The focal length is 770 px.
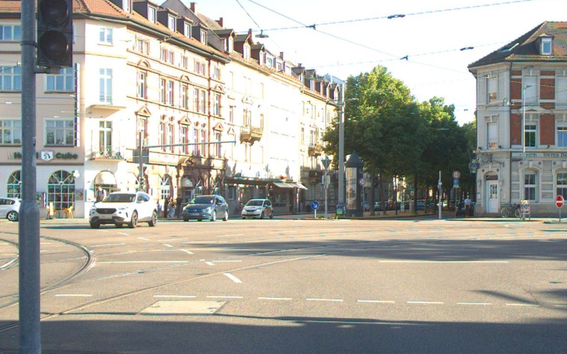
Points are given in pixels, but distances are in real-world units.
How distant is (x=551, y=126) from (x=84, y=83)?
34.9m

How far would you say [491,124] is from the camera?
5824cm

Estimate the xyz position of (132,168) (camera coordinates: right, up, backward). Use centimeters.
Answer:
(-1166, 61, -6116)

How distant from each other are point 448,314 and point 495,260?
785 centimetres

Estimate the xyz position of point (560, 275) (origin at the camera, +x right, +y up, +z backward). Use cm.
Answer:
(510, -174, -1384)

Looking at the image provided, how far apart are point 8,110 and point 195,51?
18.1 meters

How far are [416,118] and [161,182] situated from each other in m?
23.2

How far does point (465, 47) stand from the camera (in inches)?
877

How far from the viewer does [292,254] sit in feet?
59.5

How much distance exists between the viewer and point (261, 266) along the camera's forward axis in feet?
49.7

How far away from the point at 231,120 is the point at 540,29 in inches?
1273

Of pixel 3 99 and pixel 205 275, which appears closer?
pixel 205 275

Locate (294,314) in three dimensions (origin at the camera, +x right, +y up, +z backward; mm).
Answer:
(130, -1584, -9290)

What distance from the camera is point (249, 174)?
263ft

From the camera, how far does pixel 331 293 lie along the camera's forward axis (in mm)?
11246

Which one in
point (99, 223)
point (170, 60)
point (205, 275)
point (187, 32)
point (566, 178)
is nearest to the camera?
point (205, 275)

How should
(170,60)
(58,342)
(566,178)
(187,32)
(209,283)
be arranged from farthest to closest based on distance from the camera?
(187,32)
(170,60)
(566,178)
(209,283)
(58,342)

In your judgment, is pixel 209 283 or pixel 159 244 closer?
pixel 209 283

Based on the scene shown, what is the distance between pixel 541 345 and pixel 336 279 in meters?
5.76

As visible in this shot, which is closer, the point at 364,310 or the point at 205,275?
the point at 364,310

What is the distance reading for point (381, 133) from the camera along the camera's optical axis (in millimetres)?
66602

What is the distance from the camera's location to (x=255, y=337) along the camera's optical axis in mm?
7976

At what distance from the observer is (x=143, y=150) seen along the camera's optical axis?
194 feet
